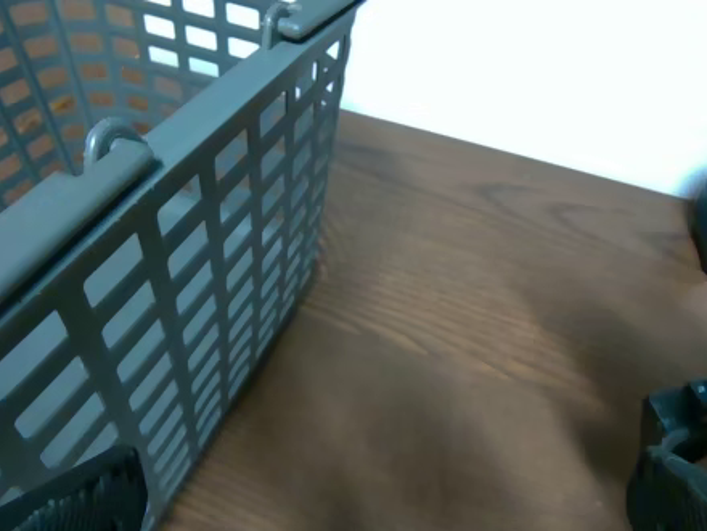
Quick one: is the basket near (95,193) leftward of the tool tip? Write 1 for yes and 0 for no.
1

Teleop check — nudging the hand 3.2 inches forward, would it still be short of the basket? Write 1 for yes and 0 for no.
0

